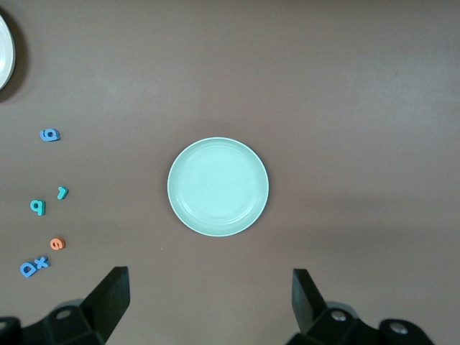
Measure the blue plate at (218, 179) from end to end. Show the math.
True size ≈ 19.9 cm
Endpoints: (167, 186), (268, 186)
Apparent size = 268 - 167 = 101 px
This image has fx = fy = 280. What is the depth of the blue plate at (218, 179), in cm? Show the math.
Depth = focal length × true size / apparent size = 280 × 19.9 / 101 = 55.2 cm
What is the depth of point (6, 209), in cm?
59.1
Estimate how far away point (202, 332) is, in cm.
62.3
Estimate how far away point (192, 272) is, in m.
0.603
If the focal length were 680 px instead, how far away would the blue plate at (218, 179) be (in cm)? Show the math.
Depth = focal length × true size / apparent size = 680 × 19.9 / 101 = 134.0 cm
